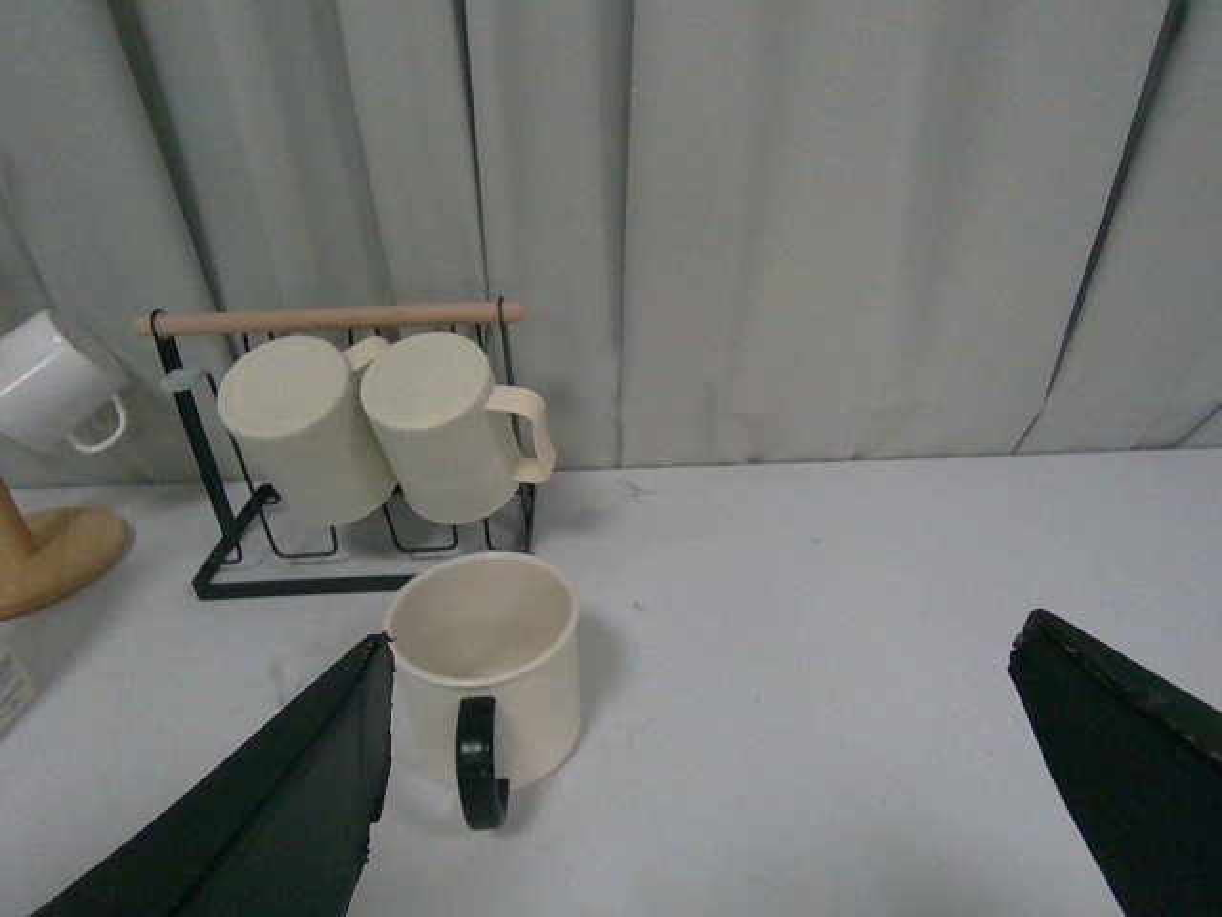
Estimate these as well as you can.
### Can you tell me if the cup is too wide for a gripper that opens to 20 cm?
no

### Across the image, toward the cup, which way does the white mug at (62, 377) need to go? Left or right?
right

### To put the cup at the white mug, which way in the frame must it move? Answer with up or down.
up

